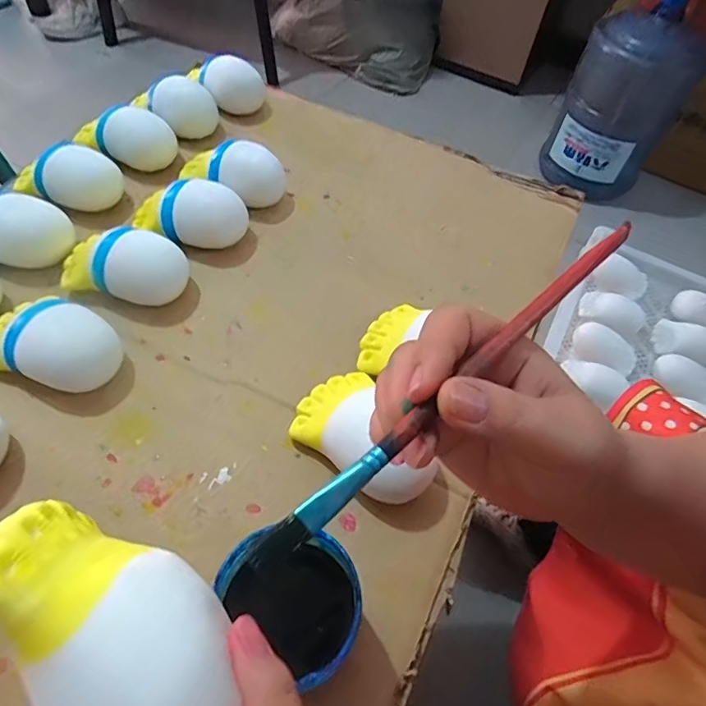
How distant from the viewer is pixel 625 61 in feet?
3.50

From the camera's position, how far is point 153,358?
0.45 m

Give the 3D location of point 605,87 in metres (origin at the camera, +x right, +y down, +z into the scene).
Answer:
(0.588, -0.618, 1.140)

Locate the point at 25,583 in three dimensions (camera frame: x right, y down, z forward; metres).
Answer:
(-0.103, 0.073, 0.155)

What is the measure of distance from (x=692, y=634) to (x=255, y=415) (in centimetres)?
35.8

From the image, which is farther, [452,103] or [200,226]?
[452,103]

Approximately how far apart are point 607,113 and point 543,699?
128.3 cm

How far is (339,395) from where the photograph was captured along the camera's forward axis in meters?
0.41

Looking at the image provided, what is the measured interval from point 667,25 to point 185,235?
1087mm

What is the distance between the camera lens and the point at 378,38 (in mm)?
1486

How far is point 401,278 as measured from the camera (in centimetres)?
51.9

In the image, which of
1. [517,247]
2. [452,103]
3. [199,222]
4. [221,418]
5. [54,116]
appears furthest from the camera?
[452,103]

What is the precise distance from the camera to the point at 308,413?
404 millimetres

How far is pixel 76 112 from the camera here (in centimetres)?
132.2

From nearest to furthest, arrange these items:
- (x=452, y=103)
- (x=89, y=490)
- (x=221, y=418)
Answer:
(x=89, y=490)
(x=221, y=418)
(x=452, y=103)

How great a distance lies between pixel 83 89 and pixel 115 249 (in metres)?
1.25

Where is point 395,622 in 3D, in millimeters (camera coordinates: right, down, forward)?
(29, 185, 337)

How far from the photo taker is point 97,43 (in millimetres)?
1623

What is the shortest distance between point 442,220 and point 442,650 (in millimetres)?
573

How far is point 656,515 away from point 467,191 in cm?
46.2

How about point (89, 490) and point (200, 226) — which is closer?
point (89, 490)

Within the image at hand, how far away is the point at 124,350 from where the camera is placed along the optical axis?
449 mm
